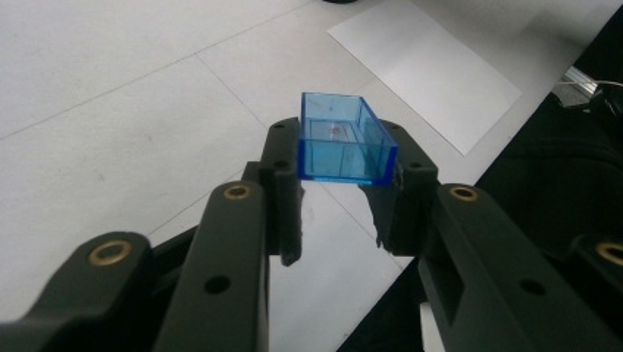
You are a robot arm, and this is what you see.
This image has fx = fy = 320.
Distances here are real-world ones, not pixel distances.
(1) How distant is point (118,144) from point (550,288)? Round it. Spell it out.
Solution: Eight inches.
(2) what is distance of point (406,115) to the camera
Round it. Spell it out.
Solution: Nine inches.
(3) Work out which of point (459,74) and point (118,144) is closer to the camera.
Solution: Point (118,144).
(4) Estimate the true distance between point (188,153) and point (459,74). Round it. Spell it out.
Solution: Nine inches.
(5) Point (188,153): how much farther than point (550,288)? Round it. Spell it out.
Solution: Five inches.
